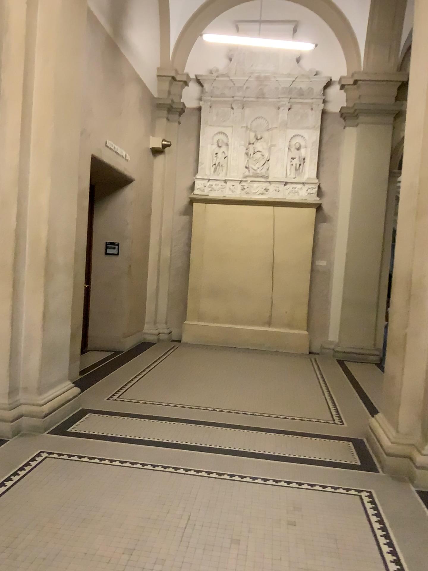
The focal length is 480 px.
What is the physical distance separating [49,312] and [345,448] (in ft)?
9.11

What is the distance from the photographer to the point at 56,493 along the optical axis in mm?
2932

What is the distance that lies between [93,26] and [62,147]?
148 centimetres

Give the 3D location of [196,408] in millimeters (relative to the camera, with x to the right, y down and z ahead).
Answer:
(-185, 1223, 4684)

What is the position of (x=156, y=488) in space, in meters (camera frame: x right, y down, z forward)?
(-0.38, 1.32, 3.07)

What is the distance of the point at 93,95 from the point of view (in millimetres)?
4668

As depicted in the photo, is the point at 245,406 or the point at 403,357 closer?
the point at 403,357

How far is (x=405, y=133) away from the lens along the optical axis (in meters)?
3.92

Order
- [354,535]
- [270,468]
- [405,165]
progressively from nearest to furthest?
[354,535]
[270,468]
[405,165]

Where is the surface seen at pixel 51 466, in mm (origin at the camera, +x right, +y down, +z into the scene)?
(-1131, 1260, 3291)

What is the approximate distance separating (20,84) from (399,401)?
386cm

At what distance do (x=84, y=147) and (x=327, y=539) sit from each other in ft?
12.4

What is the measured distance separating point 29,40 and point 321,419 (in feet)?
13.7

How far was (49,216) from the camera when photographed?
3.97m

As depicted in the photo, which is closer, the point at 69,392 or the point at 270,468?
the point at 270,468

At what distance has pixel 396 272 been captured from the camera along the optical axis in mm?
3928

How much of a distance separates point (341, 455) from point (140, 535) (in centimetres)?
189

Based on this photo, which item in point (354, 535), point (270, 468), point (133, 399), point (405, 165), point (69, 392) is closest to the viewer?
point (354, 535)

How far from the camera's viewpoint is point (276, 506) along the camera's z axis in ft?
9.65

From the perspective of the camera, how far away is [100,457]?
3486 millimetres

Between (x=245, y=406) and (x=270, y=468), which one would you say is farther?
(x=245, y=406)

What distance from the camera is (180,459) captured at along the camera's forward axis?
3.55m

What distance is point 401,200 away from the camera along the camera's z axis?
12.9 ft
